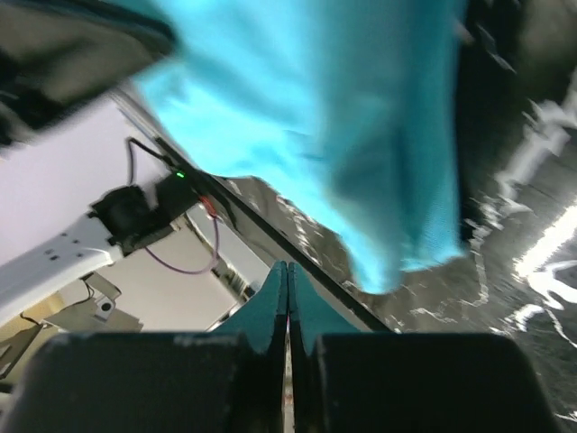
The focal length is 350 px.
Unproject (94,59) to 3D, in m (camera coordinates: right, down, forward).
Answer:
(-0.093, -0.075, 0.163)

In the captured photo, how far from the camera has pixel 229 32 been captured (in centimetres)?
14.6

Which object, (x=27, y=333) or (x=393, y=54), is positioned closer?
(x=393, y=54)

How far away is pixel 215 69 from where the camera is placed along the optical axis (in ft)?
0.561

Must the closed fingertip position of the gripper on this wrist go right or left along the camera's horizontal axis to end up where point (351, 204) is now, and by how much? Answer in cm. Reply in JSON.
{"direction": "right", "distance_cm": 2.9}

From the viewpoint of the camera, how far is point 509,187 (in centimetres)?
12.0

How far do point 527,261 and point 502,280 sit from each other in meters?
0.021

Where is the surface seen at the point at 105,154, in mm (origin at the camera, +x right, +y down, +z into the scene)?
(-400, -140, 750)

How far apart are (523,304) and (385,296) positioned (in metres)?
0.124

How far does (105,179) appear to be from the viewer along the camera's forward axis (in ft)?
2.564

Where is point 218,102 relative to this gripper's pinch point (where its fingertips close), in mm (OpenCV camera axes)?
(-37, -81, 36)

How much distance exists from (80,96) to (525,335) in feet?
0.807

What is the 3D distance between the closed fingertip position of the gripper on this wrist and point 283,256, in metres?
0.291

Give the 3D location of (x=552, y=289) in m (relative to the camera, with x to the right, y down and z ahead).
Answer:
(0.100, 0.026, 0.134)

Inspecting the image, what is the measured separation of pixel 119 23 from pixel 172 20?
0.024 meters

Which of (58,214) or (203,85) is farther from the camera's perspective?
(58,214)

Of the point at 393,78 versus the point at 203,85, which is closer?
the point at 393,78

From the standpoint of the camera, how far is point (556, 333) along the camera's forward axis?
0.487 feet

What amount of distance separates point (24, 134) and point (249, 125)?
0.109m

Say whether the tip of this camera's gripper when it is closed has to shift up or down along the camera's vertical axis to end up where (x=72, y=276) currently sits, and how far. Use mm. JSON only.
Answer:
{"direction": "down", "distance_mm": 51}

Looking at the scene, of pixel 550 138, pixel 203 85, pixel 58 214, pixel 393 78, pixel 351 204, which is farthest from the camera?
pixel 58 214

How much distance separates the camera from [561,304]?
0.446ft

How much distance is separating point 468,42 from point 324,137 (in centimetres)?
6.1

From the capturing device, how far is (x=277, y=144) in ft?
0.587

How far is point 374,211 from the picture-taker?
161 mm

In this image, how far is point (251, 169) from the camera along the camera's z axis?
216 millimetres

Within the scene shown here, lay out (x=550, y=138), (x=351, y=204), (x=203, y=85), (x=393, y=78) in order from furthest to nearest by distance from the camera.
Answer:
(x=203, y=85) > (x=351, y=204) > (x=393, y=78) > (x=550, y=138)
